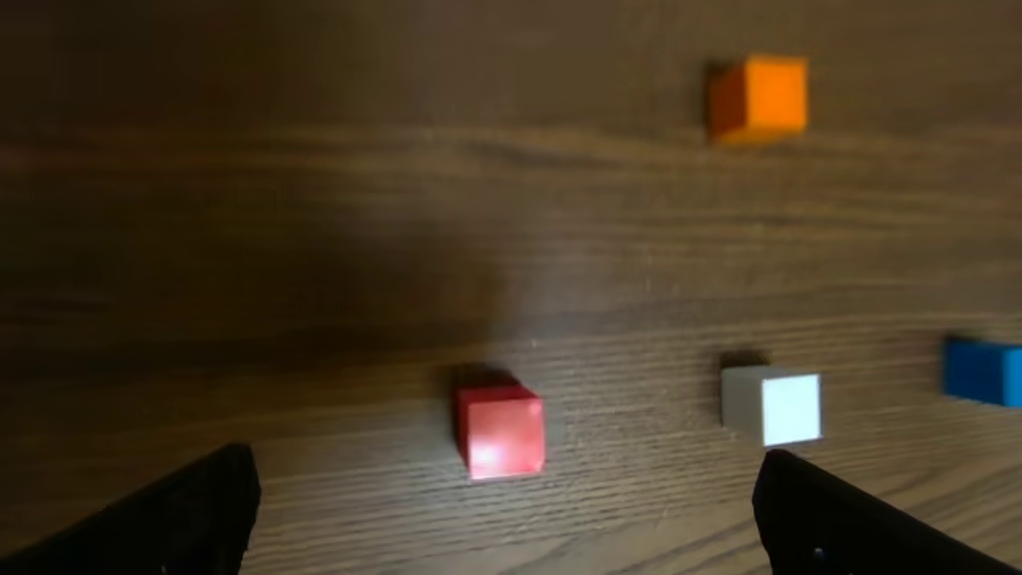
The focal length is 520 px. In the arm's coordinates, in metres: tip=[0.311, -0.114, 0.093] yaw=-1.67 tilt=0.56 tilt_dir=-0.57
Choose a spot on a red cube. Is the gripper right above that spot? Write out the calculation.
Red cube: at (502, 440)
Where the gripper would land: (442, 389)
Gap right in the image: about 0.017 m
Gap up in the image: about -0.012 m
Image right, in the arm's axes = (cos(yaw), sin(yaw)) = (cos(-1.67), sin(-1.67)) = (-0.099, -0.995)
Image up, in the arm's axes = (-sin(yaw), cos(yaw)) = (0.995, -0.099)
Move = gap right * image right + gap up * image up = 0.017 * (-0.099, -0.995) + (-0.012) * (0.995, -0.099) = (-0.014, -0.016) m
Target = tip + move = (0.311, -0.114) + (-0.014, -0.016) = (0.297, -0.130) m
Length of the move = sqrt((-0.014)^2 + (-0.016)^2) = 0.021 m
Lined up (within 0.02 m)? 0.021 >= 0.02, so no
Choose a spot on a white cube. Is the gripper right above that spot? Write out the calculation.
White cube: at (768, 393)
Where the gripper would land: (442, 389)
Gap right in the image: about 0.120 m
Gap up in the image: about 0.001 m
Image right, in the arm's axes = (cos(yaw), sin(yaw)) = (cos(-1.67), sin(-1.67)) = (-0.099, -0.995)
Image up, in the arm's axes = (-sin(yaw), cos(yaw)) = (0.995, -0.099)
Move = gap right * image right + gap up * image up = 0.120 * (-0.099, -0.995) + 0.001 * (0.995, -0.099) = (-0.011, -0.119) m
Target = tip + move = (0.311, -0.114) + (-0.011, -0.119) = (0.300, -0.233) m
Length of the move = sqrt((-0.011)^2 + (-0.119)^2) = 0.120 m
Lined up (within 0.02 m)? 0.120 >= 0.02, so no
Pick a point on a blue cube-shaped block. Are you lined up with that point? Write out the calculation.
Blue cube-shaped block: at (981, 361)
Where the gripper would land: (442, 389)
Gap right in the image: about 0.242 m
Gap up in the image: about 0.011 m
Image right, in the arm's axes = (cos(yaw), sin(yaw)) = (cos(-1.67), sin(-1.67)) = (-0.099, -0.995)
Image up, in the arm's axes = (-sin(yaw), cos(yaw)) = (0.995, -0.099)
Move = gap right * image right + gap up * image up = 0.242 * (-0.099, -0.995) + 0.011 * (0.995, -0.099) = (-0.013, -0.242) m
Target = tip + move = (0.311, -0.114) + (-0.013, -0.242) = (0.298, -0.356) m
Length of the move = sqrt((-0.013)^2 + (-0.242)^2) = 0.242 m
Lined up (within 0.02 m)? 0.242 >= 0.02, so no
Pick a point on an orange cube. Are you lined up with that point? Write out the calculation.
Orange cube: at (757, 90)
Where the gripper would land: (442, 389)
Gap right in the image: about 0.116 m
Gap up in the image: about 0.117 m
Image right, in the arm's axes = (cos(yaw), sin(yaw)) = (cos(-1.67), sin(-1.67)) = (-0.099, -0.995)
Image up, in the arm's axes = (-sin(yaw), cos(yaw)) = (0.995, -0.099)
Move = gap right * image right + gap up * image up = 0.116 * (-0.099, -0.995) + 0.117 * (0.995, -0.099) = (0.105, -0.127) m
Target = tip + move = (0.311, -0.114) + (0.105, -0.127) = (0.416, -0.241) m
Length of the move = sqrt(0.105^2 + (-0.127)^2) = 0.165 m
Lined up (within 0.02 m)? 0.165 >= 0.02, so no
